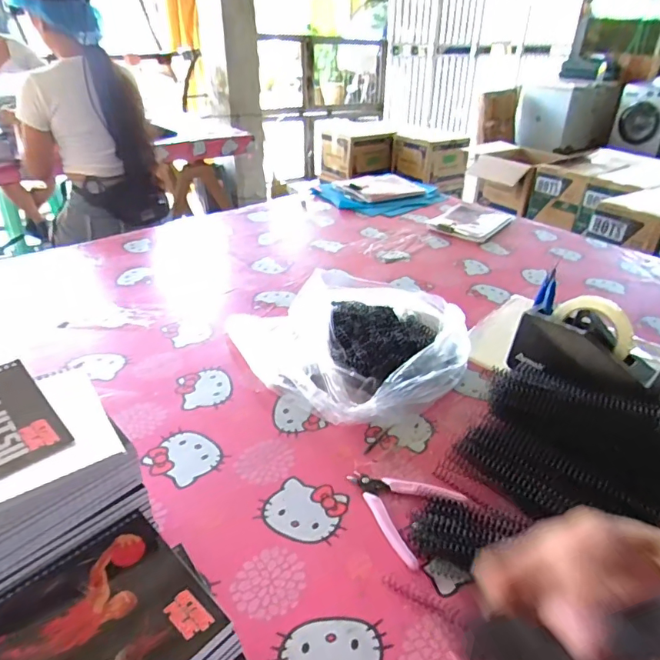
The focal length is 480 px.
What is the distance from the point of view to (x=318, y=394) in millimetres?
603

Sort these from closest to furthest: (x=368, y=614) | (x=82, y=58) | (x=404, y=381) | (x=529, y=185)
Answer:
(x=368, y=614)
(x=404, y=381)
(x=82, y=58)
(x=529, y=185)

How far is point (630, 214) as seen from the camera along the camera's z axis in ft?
5.475

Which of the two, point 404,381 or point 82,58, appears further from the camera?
point 82,58

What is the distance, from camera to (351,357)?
66.5cm

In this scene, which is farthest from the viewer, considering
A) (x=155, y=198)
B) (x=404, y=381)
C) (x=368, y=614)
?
(x=155, y=198)

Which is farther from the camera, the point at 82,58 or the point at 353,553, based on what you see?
the point at 82,58

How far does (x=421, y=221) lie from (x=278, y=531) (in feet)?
3.202

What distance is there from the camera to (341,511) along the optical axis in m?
0.496

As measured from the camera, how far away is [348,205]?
1327 mm

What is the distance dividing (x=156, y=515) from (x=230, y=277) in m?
0.556

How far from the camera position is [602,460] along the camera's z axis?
516mm

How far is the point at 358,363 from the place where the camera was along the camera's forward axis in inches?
25.68

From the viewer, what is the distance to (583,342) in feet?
1.989

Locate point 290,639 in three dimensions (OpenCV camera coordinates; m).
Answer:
(-0.033, 0.258, 0.391)

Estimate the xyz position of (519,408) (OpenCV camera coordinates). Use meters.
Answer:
(0.226, 0.093, 0.555)

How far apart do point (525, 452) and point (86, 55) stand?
1574 mm

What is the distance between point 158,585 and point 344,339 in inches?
15.54

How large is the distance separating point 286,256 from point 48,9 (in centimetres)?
100.2

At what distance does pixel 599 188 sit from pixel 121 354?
2143 millimetres

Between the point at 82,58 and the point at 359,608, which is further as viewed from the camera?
the point at 82,58

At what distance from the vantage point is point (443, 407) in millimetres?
635

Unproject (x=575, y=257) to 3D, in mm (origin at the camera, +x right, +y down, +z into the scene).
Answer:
(571, -169, 1085)
